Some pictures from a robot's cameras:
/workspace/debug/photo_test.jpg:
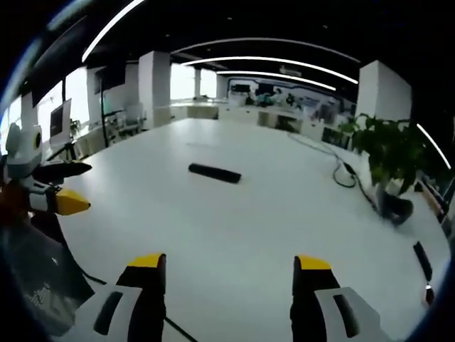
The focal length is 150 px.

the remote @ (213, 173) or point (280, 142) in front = The remote @ (213, 173).
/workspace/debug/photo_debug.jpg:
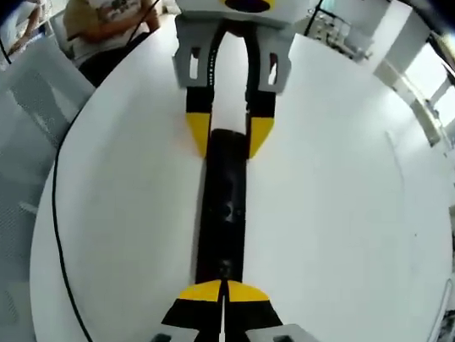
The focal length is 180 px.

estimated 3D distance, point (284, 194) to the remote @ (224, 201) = 2.7 inches.
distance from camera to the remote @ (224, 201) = 5.6 inches.
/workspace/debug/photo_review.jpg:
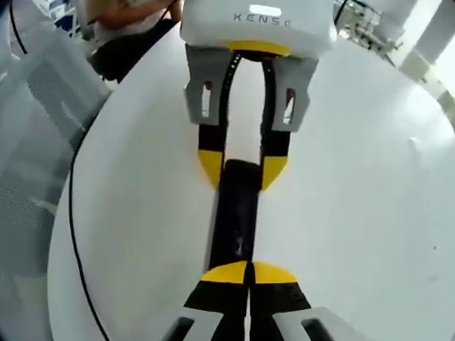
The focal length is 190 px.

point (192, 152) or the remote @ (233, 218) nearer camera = The remote @ (233, 218).
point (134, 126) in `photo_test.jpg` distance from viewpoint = 97.9 inches.
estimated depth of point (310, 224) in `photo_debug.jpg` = 6.4 inches.
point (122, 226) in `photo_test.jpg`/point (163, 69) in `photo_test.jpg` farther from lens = Point (163, 69) in `photo_test.jpg`.
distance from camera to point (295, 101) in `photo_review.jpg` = 4.9 inches.
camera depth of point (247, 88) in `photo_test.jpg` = 158.2 inches.
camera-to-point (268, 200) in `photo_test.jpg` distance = 13.0 inches.
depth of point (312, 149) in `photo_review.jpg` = 8.6 inches.
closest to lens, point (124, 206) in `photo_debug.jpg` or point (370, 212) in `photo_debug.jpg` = Point (124, 206) in `photo_debug.jpg`.
